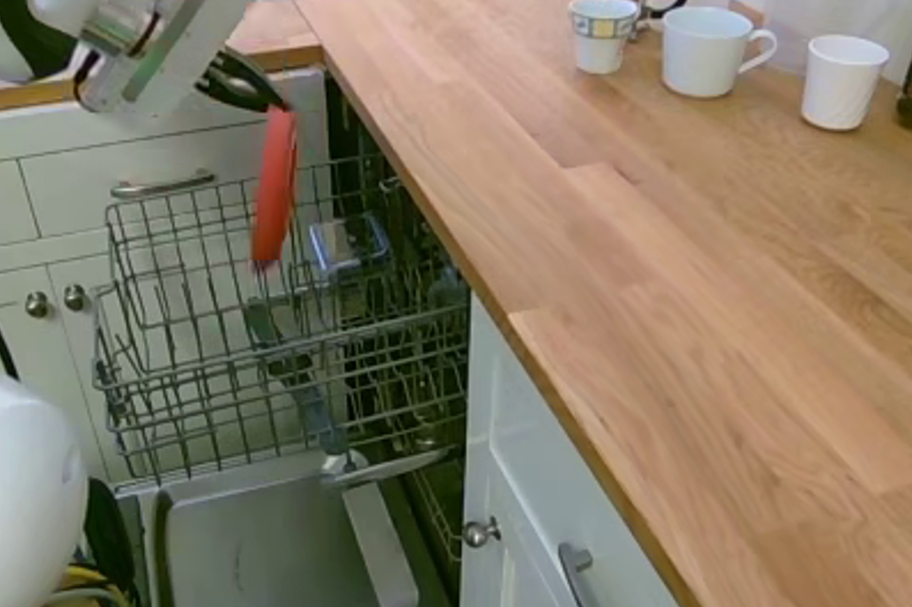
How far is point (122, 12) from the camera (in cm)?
80.4
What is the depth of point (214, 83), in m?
0.900
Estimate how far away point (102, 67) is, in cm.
86.9
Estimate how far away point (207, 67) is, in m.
0.887
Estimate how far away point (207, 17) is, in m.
0.849
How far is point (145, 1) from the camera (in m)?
0.808
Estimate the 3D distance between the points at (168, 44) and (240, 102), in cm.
9.6
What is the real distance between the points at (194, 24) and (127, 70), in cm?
8.1
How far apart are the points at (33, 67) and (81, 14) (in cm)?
5.9
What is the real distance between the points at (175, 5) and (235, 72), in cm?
9.1
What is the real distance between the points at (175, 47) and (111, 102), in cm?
8.7
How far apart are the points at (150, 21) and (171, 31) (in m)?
0.023
